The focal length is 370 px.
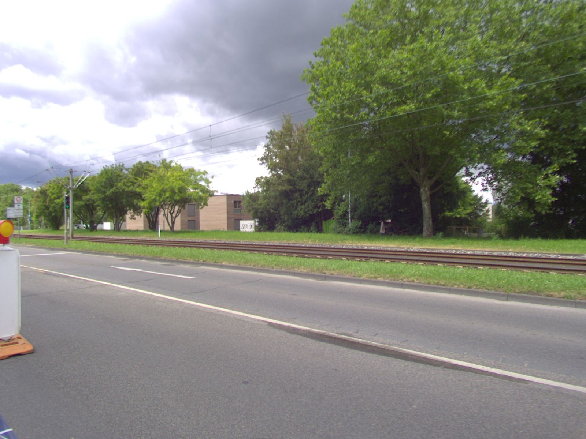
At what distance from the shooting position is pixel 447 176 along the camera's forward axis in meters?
26.3

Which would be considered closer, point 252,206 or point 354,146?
point 354,146

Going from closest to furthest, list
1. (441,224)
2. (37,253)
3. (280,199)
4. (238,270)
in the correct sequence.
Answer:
(238,270)
(37,253)
(441,224)
(280,199)

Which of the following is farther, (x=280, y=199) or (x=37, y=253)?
(x=280, y=199)

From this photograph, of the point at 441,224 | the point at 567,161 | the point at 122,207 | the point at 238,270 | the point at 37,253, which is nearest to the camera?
the point at 238,270

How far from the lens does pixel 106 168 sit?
4264cm

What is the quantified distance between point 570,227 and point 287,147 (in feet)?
88.2

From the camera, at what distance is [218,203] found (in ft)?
190

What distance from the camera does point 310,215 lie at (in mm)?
37727

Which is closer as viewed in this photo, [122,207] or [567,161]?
[567,161]

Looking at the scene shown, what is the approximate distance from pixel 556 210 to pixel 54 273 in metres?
29.9

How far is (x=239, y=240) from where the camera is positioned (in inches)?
1075

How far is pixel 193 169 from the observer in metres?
38.1

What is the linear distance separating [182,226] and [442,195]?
46203mm

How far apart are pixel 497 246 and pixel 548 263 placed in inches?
191

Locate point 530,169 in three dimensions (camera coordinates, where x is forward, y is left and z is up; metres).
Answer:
(21.39, -13.12, 2.73)

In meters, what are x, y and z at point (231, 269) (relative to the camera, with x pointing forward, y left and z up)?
(11.62, 1.98, -1.55)

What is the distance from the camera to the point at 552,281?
24.6 feet

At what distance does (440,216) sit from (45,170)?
125ft

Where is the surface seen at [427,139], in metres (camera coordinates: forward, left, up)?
(23.58, -8.36, 4.88)

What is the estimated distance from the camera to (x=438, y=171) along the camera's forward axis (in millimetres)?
25943

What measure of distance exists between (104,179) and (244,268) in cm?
3649

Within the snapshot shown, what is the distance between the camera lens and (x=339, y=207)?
1489 inches
